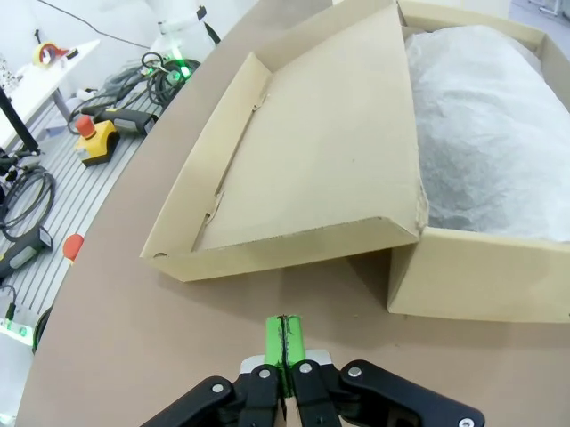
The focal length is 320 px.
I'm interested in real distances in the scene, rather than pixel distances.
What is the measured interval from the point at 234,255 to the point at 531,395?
25.8cm

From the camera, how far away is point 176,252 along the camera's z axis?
0.28m

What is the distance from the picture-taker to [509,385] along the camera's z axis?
188 millimetres

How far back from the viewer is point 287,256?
0.607ft

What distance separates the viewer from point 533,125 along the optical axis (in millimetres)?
191

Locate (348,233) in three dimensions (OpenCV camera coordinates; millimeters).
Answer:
(30, 6, 150)

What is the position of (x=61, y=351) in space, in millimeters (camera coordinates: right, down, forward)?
(-224, 133, 254)

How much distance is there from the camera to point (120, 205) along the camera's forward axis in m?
0.35

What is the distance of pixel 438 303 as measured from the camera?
0.21m

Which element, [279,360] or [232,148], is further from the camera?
[232,148]

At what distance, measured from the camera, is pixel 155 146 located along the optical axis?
15.82 inches

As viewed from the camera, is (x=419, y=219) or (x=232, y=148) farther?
(x=232, y=148)

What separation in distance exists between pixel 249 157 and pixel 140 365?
0.742 feet

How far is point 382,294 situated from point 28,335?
1.719 feet

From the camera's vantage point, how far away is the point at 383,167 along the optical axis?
0.18 metres

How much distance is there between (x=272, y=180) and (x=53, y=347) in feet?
0.92

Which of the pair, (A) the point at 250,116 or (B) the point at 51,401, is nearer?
(B) the point at 51,401

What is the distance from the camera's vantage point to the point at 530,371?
0.19 meters

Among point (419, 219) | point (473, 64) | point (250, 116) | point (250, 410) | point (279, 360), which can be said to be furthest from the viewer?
point (250, 116)

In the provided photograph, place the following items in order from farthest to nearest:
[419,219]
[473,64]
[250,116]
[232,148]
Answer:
[250,116] → [232,148] → [473,64] → [419,219]

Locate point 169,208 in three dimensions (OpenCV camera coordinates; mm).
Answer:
(-104, -10, 283)

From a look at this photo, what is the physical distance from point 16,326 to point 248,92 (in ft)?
1.72

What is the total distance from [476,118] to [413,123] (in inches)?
3.35
